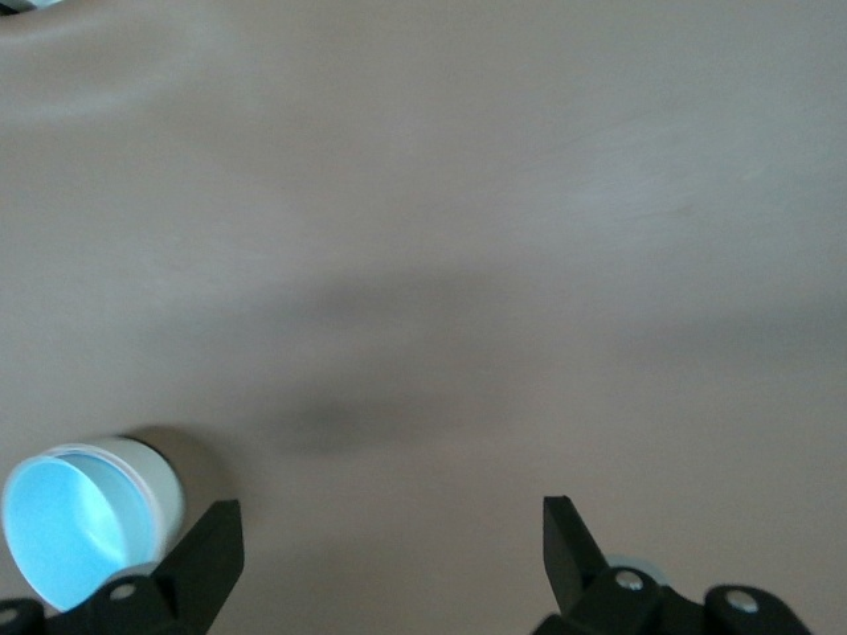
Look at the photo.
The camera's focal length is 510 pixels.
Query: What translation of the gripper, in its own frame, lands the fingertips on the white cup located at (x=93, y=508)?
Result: Left by 25.4cm, then down by 11.9cm, then forward by 23.2cm
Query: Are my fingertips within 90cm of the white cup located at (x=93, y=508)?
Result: Yep
